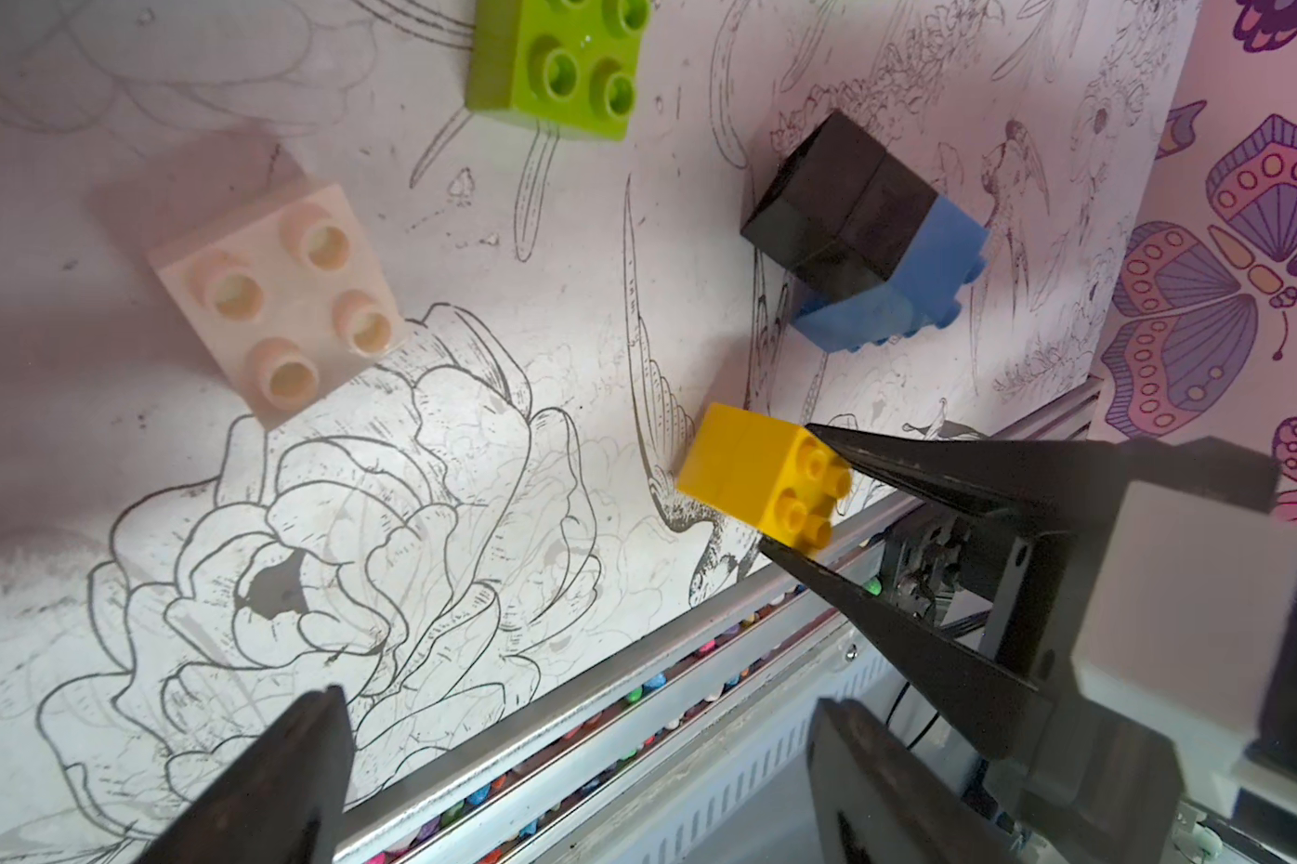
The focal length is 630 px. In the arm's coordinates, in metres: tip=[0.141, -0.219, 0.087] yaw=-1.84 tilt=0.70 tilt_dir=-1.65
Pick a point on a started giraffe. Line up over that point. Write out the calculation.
Started giraffe: at (861, 236)
Where the gripper would land: (381, 509)
Gap right in the picture ≈ 0.131 m
Gap up in the picture ≈ 0.054 m
Picture right, in the arm's axes = (cos(yaw), sin(yaw)) = (cos(-1.84), sin(-1.84)) = (-0.266, -0.964)
Picture up, in the arm's axes = (-sin(yaw), cos(yaw)) = (0.964, -0.266)
Move = gap right × picture right + gap up × picture up = 0.131 × (-0.266, -0.964) + 0.054 × (0.964, -0.266) = (0.017, -0.141) m
New position = tip + move = (0.141, -0.219) + (0.017, -0.141) = (0.158, -0.360) m
Length of the move = √(0.017² + (-0.141)²) = 0.142 m
Lined up to begin with (within 0.02 m)? 0.142 ≥ 0.02, so no
